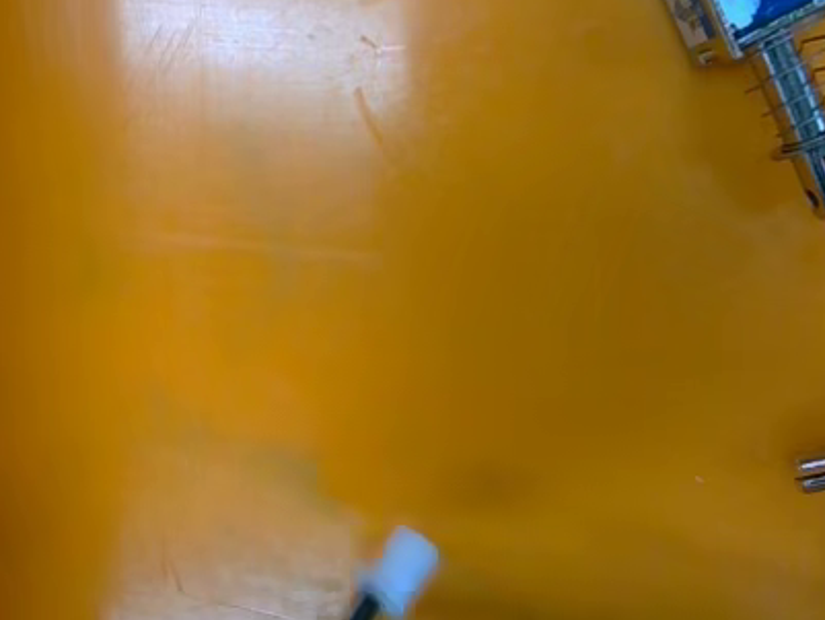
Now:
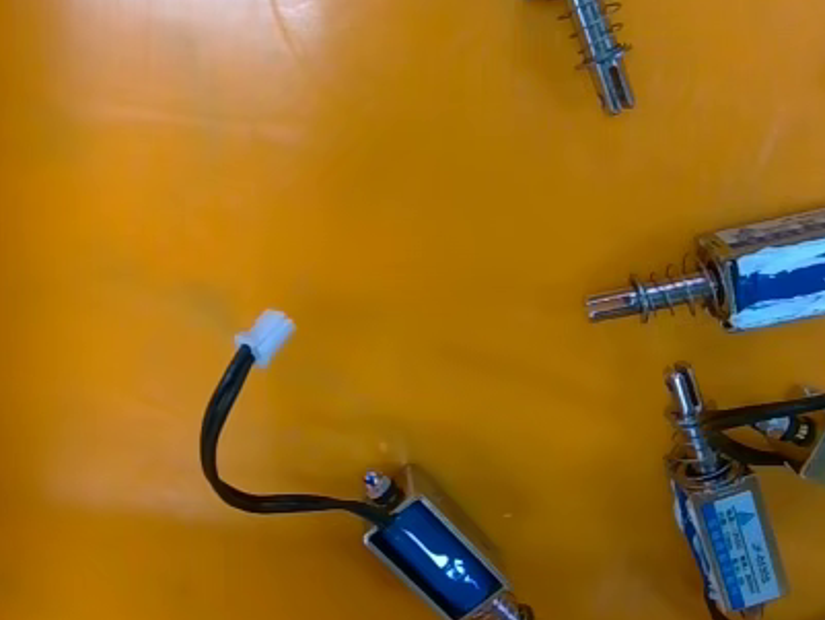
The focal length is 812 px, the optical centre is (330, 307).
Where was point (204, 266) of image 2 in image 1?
[282, 425]
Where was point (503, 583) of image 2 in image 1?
out of view
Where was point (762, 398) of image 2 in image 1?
out of view
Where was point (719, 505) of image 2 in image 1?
out of view
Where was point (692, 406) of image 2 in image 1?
out of view
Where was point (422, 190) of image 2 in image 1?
[561, 323]
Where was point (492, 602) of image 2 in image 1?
out of view
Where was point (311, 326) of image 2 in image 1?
[420, 497]
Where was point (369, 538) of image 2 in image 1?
out of view
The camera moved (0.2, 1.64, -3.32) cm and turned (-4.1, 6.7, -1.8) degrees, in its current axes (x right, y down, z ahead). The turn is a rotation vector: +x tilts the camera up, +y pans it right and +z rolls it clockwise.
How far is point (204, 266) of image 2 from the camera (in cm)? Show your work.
In image 1: (282, 425)
Lens distortion: small
Without the rotation = (282, 425) rotated by (4.1, -6.7, 1.8) degrees = (184, 364)
Shift in y = 364 − 266 = 98 px
Pixels from centre = 364 − 307 = 57 px
Depth = (focal length × move down − pixels from centre × move ahead) ÷ shift = (812 × 1.64 − 57 × (-3.32)) ÷ 98 = (1331.68 − (-189.24)) ÷ 98 = 1520.92 ÷ 98 = 15.5 cm
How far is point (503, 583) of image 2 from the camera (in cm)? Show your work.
In image 1: out of view, so can't triangulate
Depth ≈ 16.4 cm
